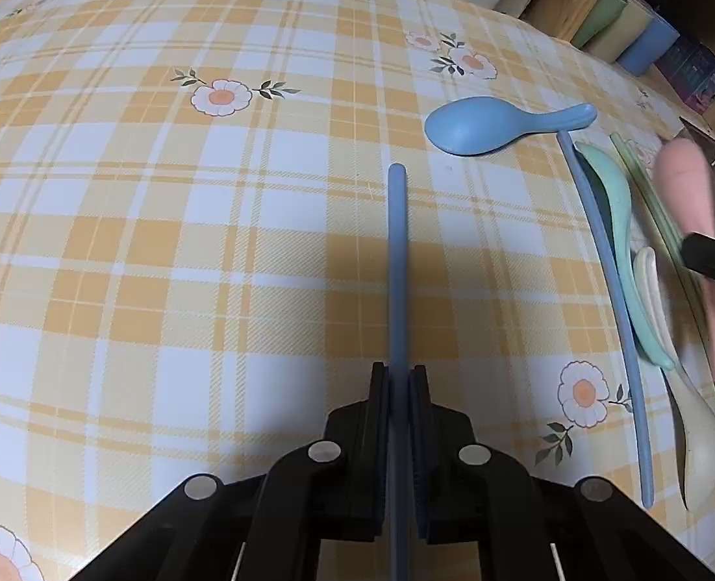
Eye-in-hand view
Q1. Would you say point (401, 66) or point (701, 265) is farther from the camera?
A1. Point (401, 66).

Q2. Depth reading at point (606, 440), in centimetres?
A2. 13.8 centimeters.

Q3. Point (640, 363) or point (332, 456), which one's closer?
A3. Point (332, 456).

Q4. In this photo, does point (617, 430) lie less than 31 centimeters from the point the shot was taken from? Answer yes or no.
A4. Yes.

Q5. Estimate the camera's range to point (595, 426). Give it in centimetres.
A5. 14.0 centimeters.

